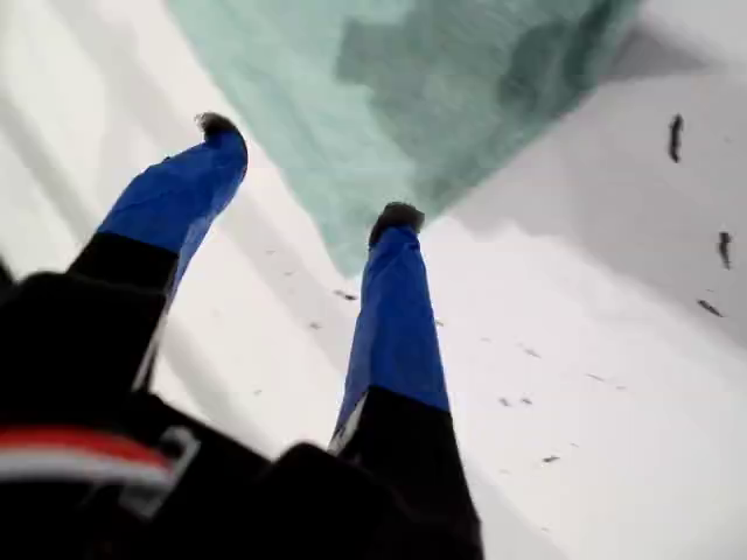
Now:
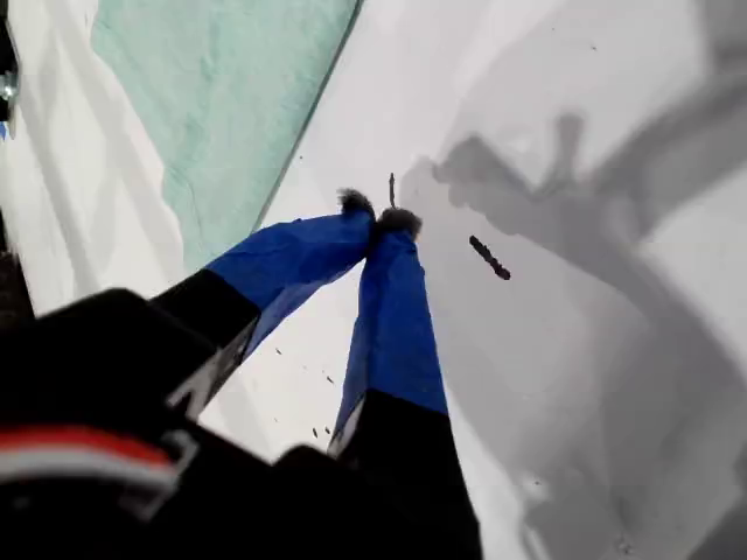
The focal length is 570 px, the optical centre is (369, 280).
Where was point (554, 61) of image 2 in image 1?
out of view
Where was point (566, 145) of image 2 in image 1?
out of view
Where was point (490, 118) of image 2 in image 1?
out of view
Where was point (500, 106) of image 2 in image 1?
out of view
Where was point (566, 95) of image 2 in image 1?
out of view
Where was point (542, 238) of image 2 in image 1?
out of view
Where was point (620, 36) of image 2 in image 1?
out of view
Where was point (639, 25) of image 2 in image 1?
out of view
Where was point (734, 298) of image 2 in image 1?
out of view
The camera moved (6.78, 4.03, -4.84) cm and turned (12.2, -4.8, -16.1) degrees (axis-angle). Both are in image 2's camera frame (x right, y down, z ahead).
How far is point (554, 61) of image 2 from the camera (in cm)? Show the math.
In image 1: out of view, so can't triangulate
Estimated depth ~ 13.4 cm
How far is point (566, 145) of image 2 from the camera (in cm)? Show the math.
In image 1: out of view, so can't triangulate
Estimated depth ~ 13.6 cm
